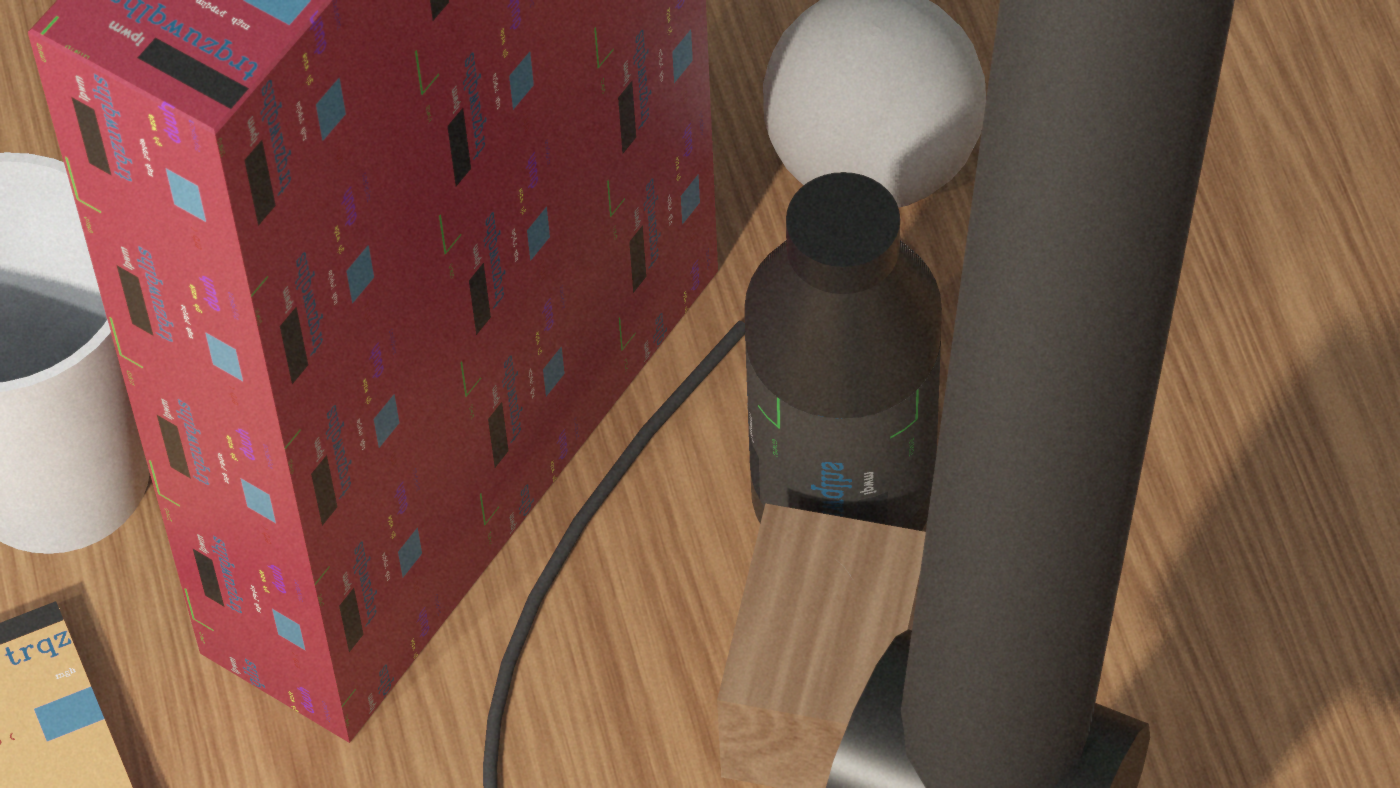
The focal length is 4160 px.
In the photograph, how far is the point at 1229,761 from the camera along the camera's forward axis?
1159 millimetres

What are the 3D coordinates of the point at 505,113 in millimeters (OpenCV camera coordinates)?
(-49, -71, 1052)

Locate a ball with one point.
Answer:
(875,95)

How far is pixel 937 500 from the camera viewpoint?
0.914m

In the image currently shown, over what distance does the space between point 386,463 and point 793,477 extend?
0.126m

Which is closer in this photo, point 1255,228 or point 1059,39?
point 1059,39

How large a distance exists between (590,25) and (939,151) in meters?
0.178

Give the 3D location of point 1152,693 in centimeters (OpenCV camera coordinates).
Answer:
(12.7, 8.4, 117.1)

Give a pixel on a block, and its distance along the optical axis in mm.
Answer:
(810, 640), 1130 mm

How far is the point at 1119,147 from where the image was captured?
0.804m

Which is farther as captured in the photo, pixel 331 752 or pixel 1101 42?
pixel 331 752

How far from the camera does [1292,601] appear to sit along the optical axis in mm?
1185

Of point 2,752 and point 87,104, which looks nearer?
point 87,104

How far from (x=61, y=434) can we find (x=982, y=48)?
1.067 feet

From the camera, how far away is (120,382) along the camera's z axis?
114.4 centimetres

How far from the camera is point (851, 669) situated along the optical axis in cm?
112.5

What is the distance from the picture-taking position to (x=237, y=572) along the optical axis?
3.668 feet

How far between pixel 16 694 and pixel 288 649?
0.278 ft

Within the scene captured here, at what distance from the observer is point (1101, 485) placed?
0.885 meters
